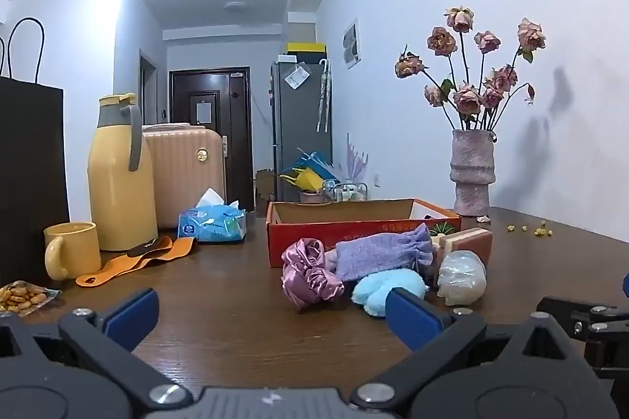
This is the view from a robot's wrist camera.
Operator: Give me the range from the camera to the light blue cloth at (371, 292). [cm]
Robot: The camera is 38.9 centimetres from the light blue cloth at (371, 292).
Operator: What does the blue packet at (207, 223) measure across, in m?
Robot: Approximately 0.078 metres.
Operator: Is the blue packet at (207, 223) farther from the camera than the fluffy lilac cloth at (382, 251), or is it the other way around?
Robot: Probably the blue packet.
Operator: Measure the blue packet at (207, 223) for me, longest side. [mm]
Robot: Roughly 137 millimetres at its longest.
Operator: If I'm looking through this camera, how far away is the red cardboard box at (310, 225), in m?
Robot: About 0.554 metres.
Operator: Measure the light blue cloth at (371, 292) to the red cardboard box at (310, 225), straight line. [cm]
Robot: I'd say 18.6 centimetres.
